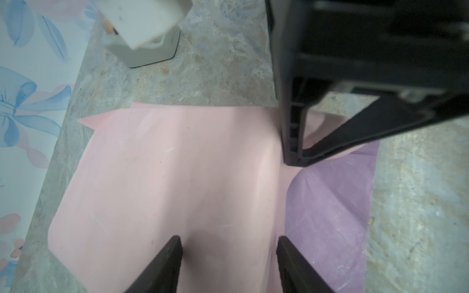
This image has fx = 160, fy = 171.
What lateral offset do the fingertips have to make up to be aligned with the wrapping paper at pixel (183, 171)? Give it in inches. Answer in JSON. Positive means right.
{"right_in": -1.4}
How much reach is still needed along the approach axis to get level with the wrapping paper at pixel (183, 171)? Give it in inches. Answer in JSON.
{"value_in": 1.5}
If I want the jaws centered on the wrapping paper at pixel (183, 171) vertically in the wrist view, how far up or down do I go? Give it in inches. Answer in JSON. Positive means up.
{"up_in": 0.8}
